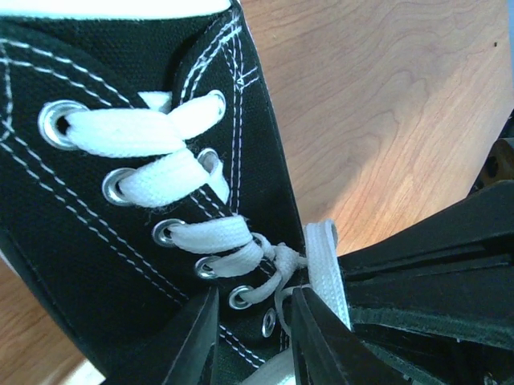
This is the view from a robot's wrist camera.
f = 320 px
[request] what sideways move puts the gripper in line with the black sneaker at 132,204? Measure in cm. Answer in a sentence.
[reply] Seen from the wrist camera, the black sneaker at 132,204 is offset from the fingertips by 2.8 cm left.
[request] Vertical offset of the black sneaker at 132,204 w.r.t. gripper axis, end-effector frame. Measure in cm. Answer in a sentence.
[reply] On the wrist cam picture, the black sneaker at 132,204 is away from where the fingers aim, vertically, by 4.0 cm up.
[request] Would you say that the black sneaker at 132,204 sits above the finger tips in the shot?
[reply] Yes.
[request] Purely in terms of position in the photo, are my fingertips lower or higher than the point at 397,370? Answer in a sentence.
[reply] The fingertips are higher in the photo.
